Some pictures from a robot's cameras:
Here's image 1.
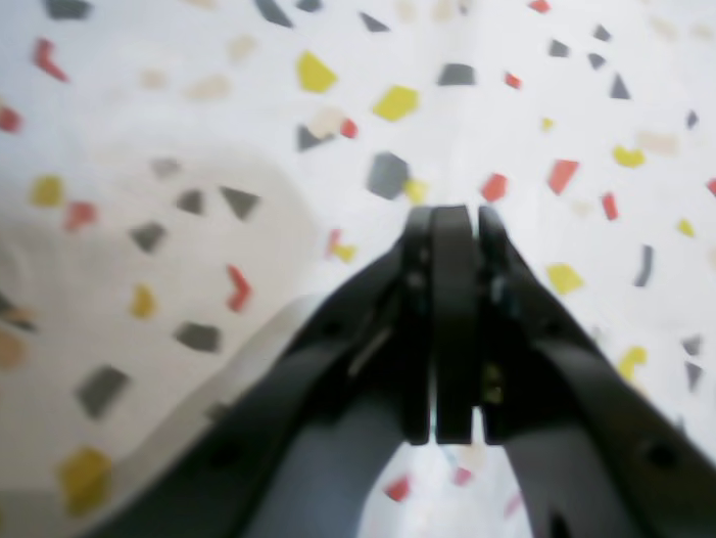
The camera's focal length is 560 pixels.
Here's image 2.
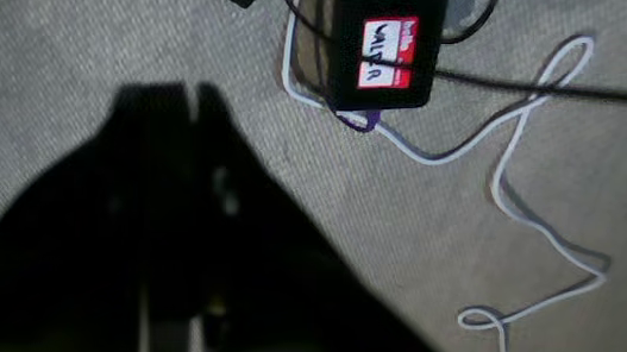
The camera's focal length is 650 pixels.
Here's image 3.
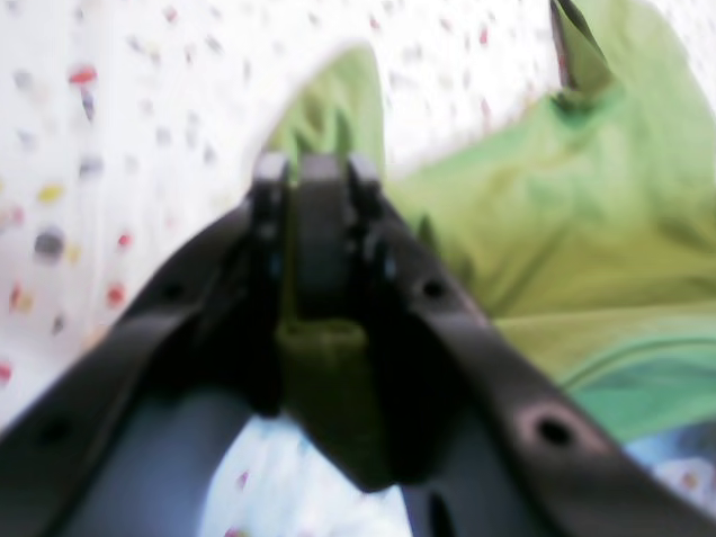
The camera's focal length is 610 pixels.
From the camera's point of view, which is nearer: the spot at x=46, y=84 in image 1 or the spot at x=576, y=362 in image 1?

The spot at x=576, y=362 in image 1

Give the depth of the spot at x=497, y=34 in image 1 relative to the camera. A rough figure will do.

About 17 centimeters

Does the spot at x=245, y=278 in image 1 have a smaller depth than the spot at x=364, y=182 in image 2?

Yes

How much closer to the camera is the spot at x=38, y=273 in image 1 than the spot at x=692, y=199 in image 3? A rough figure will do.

33 centimeters

